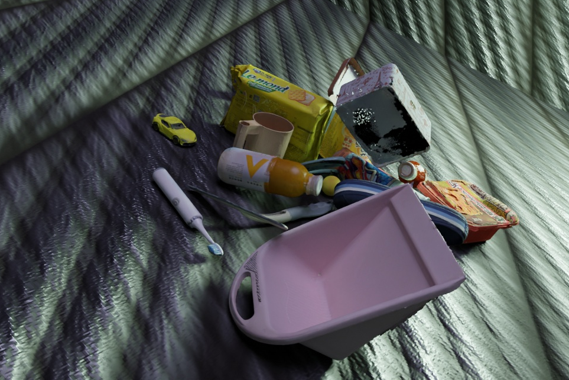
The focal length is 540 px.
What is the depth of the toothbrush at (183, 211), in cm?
85.9
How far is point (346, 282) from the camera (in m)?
0.640
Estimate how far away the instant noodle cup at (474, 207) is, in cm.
113.1
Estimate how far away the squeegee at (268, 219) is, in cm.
93.9
